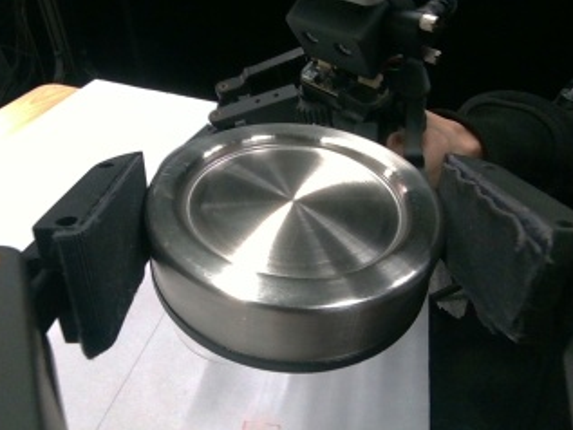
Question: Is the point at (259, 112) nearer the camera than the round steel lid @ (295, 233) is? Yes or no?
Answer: No

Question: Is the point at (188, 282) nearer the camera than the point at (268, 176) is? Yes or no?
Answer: Yes

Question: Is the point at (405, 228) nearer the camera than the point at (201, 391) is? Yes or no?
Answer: Yes

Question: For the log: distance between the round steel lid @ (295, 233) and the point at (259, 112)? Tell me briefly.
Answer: Just about 121 mm.

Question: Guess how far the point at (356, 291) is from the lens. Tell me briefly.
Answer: Approximately 83 mm.

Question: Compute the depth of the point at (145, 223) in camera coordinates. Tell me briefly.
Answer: I'd estimate 97 mm.

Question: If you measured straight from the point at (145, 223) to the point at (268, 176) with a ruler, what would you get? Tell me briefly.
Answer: roughly 37 mm

